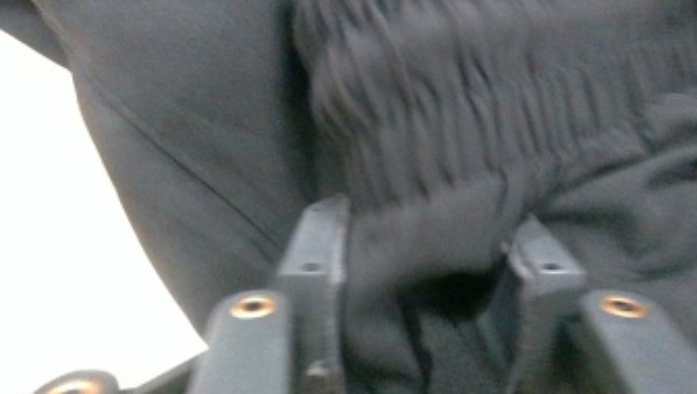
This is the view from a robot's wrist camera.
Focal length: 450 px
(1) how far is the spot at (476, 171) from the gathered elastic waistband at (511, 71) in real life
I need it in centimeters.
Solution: Approximately 2.4 centimetres
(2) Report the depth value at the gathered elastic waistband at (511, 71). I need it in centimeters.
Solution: Approximately 9.8 centimetres
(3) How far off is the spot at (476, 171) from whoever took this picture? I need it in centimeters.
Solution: Approximately 9.6 centimetres
